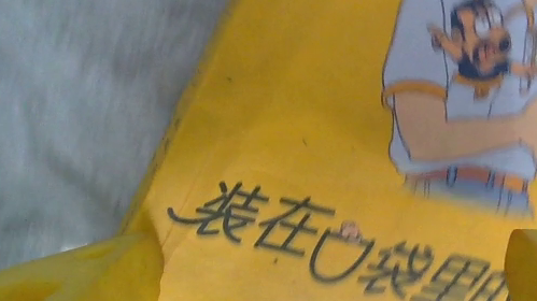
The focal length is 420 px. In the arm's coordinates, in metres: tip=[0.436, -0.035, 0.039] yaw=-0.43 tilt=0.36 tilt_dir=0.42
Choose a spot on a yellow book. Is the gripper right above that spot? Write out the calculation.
Yellow book: pixel (298, 108)
Where the gripper would land: (317, 235)
Gap right in the picture ≈ -0.005 m
Gap up in the picture ≈ 0.032 m
Picture right, in the arm's axes = (cos(yaw), sin(yaw)) = (cos(-0.43), sin(-0.43)) = (0.909, -0.417)
Picture up, in the arm's axes = (-sin(yaw), cos(yaw)) = (0.417, 0.909)
Move = gap right * picture right + gap up * picture up = -0.005 * (0.909, -0.417) + 0.032 * (0.417, 0.909) = (0.009, 0.031) m
New position = tip + move = (0.436, -0.035) + (0.009, 0.031) = (0.445, -0.004) m
Length of the move = sqrt(0.009^2 + 0.031^2) = 0.032 m
Lined up (within 0.02 m)? 0.032 >= 0.02, so no
